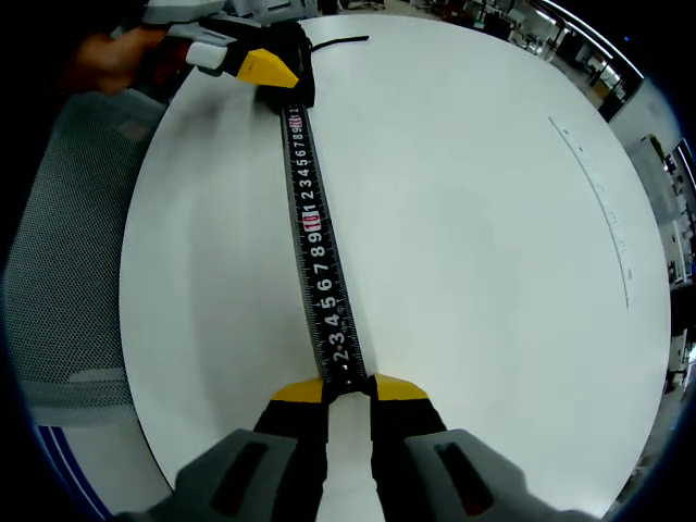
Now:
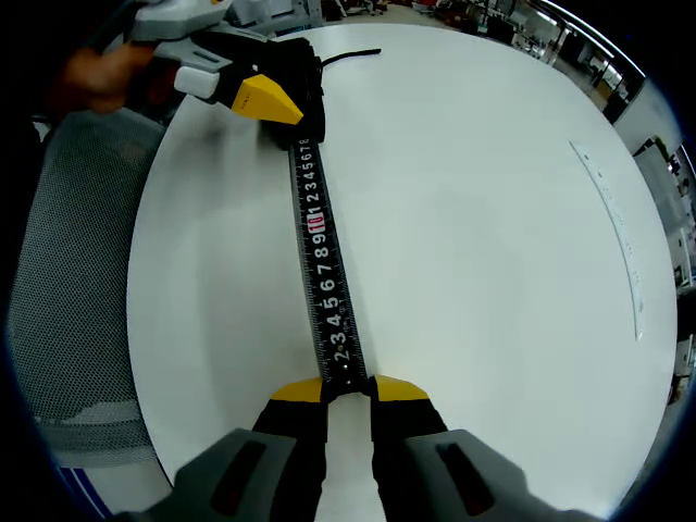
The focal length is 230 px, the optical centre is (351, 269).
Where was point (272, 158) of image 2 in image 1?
[265, 122]
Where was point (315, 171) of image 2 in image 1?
[303, 131]
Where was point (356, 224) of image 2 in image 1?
[338, 176]
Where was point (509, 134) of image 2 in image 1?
[488, 109]
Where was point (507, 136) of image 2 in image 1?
[485, 111]
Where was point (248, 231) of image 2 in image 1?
[240, 186]
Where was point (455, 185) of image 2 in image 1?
[431, 146]
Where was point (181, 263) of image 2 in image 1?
[175, 220]
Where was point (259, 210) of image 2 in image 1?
[250, 168]
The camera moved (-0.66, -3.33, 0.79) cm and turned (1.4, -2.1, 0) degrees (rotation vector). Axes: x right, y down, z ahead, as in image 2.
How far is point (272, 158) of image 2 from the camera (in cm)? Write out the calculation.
Match in image 1: (265, 122)
Lens distortion: too large to triangulate
Estimated depth ~ 17.0 cm
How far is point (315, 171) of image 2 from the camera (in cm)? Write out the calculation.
Match in image 1: (303, 131)
Lens distortion: too large to triangulate
Estimated depth ~ 14.1 cm
